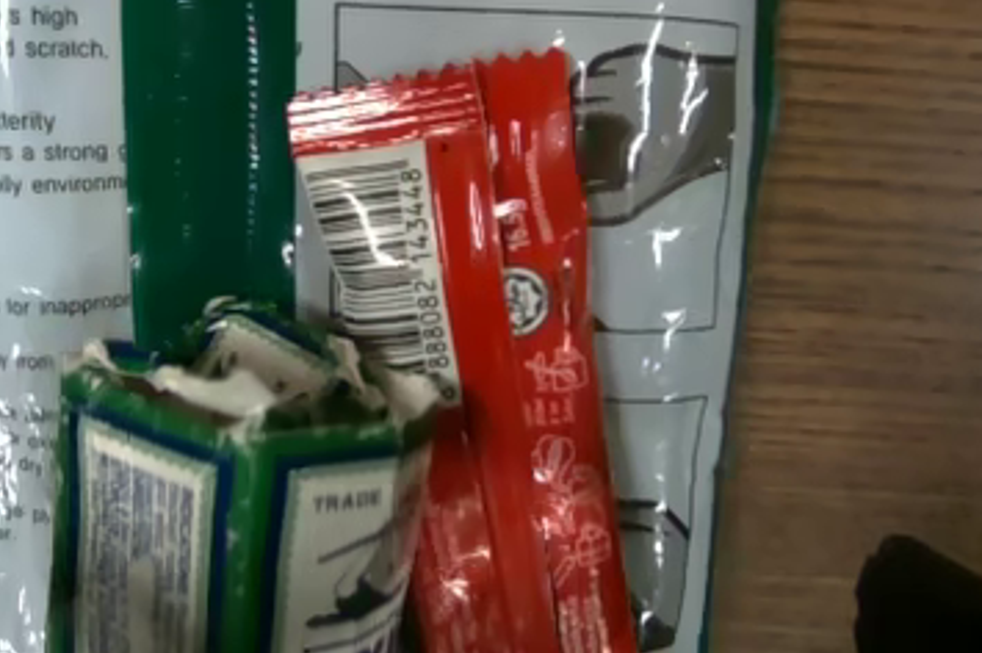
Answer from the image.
hand lined up w/ the red packet seen at (524,84) to within 30 millimeters? Write 1 for yes and 0 for no. Answer: 0
What's the spacing between the jaw tips and the black-and-white barcode seen at (363,186)? Measure in millimetres. Answer: approx 46 millimeters
Ignoring left-right and up-down, how far ahead of the fingers along the tool axis is the red packet seen at (524,84)? Measure in millimetres. Answer: 36 millimeters more.
